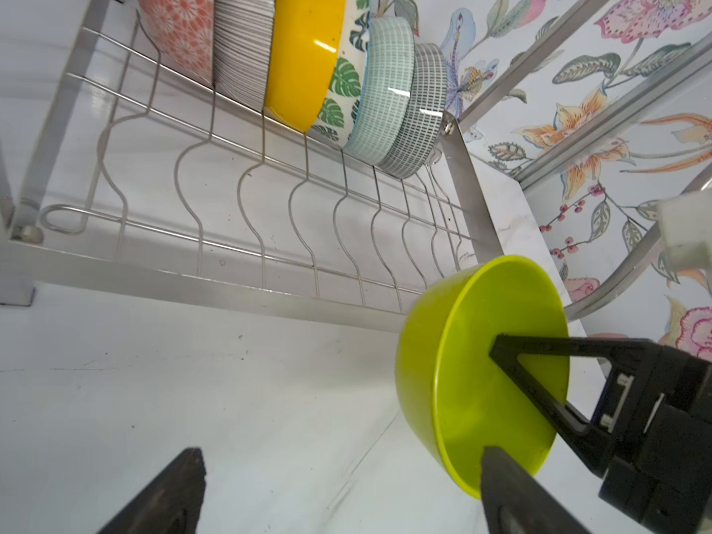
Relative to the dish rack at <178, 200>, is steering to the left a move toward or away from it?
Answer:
Toward
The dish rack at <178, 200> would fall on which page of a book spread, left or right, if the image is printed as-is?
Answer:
Left
